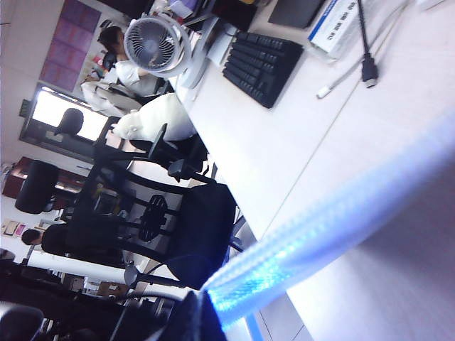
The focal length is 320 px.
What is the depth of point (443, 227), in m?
0.299
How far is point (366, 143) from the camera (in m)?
0.414
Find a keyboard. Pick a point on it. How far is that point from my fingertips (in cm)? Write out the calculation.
Where the fingertips would meet: pixel (201, 295), depth ≈ 9.6 cm
Keyboard: pixel (260, 60), depth ≈ 71.9 cm
Ahead = object depth - fingertip depth = 71.9 - 9.6 = 62.3 cm
Right of the fingertips ≈ 7.3 cm
Down from the fingertips ≈ -27.9 cm
Straight-line distance = sqrt(ahead^2 + right^2 + down^2) = sqrt(62.3^2 + 7.3^2 + (-27.9)^2) = 68.7 cm
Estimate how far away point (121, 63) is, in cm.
309.7
